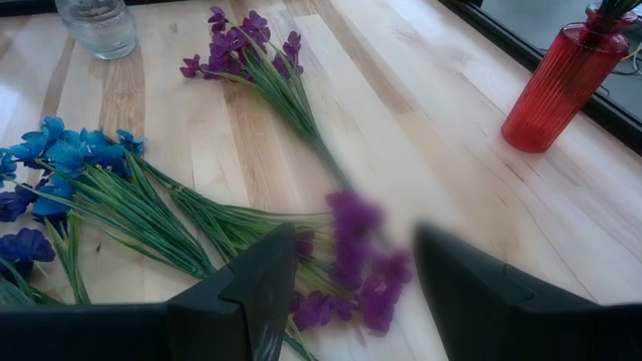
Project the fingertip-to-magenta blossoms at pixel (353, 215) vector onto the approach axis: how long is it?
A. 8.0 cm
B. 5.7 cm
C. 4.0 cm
A
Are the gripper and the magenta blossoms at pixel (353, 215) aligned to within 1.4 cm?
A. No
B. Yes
A
